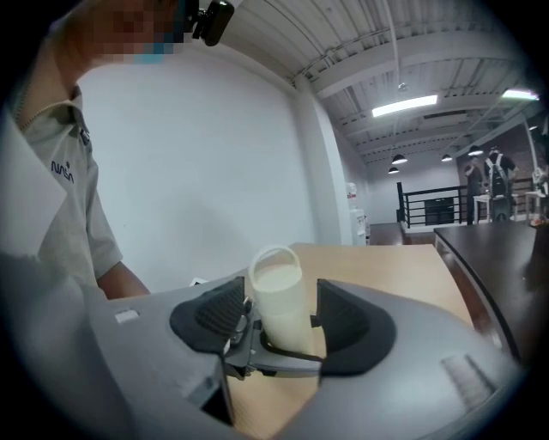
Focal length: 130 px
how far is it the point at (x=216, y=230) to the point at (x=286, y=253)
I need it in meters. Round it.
A string stretched from the point at (x=216, y=230) to the point at (x=286, y=253) would measure 0.51 meters.
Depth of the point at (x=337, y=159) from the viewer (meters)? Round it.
From the lens, the point at (x=337, y=159) is about 1.52 meters away.
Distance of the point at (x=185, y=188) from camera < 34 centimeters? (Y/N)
N
